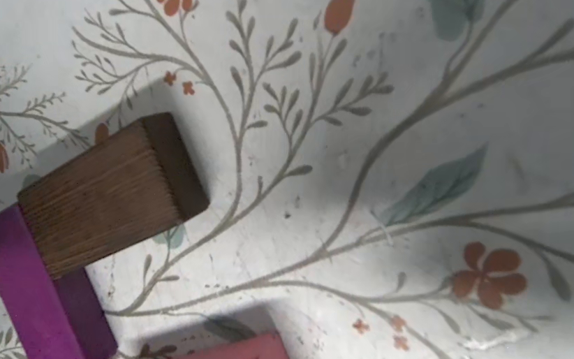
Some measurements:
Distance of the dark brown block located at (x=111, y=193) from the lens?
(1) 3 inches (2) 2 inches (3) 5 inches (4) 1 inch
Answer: (3)
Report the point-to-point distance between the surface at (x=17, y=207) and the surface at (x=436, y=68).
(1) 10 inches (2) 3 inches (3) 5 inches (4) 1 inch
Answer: (3)
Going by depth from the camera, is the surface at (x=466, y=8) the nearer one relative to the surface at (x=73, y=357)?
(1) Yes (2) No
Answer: (1)
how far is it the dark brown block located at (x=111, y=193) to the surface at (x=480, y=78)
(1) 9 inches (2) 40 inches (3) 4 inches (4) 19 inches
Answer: (3)
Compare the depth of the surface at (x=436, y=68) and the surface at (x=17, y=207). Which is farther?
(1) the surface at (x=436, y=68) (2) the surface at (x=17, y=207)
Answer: (2)
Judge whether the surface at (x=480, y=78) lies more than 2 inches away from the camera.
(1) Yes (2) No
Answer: (1)
